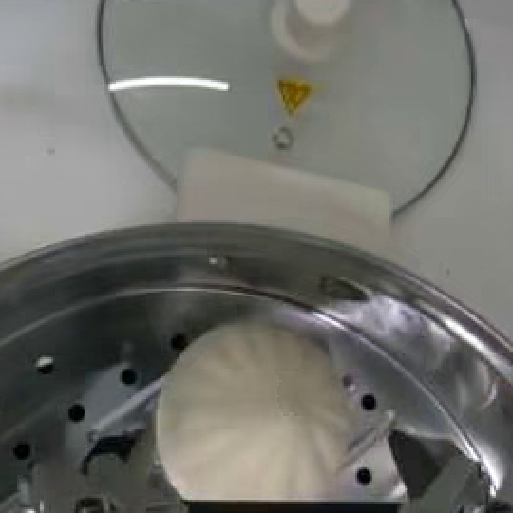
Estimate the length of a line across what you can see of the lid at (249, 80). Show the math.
True size ≈ 28.6 cm
Opposite edges: (105, 80), (474, 80)
Size in pixels = 474 - 105 = 369 px
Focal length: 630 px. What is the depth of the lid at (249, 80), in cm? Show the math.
Depth = focal length × true size / size in pixels = 630 × 28.6 / 369 = 48.8 cm
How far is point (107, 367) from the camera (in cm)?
25.3
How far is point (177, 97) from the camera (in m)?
0.45
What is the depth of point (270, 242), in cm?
21.5
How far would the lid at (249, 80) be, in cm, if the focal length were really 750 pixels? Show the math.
Depth = focal length × true size / size in pixels = 750 × 28.6 / 369 = 58.1 cm
